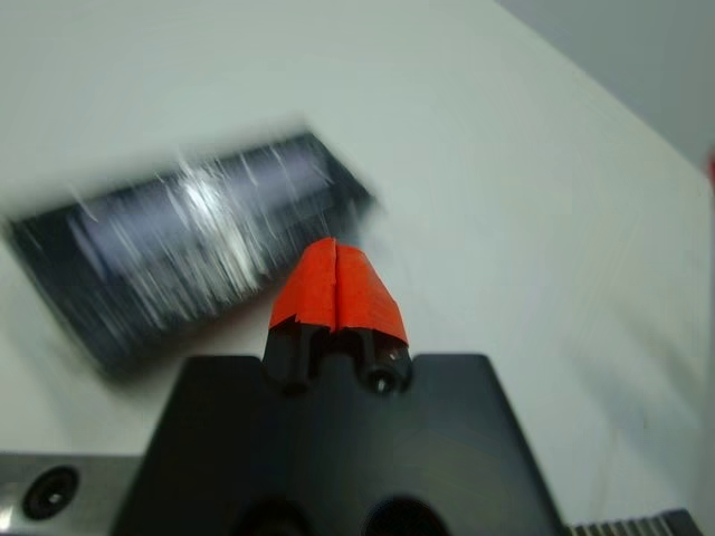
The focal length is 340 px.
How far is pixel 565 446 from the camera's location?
149 millimetres

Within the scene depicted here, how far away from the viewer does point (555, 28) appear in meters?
0.598

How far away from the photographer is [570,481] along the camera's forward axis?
0.140 m
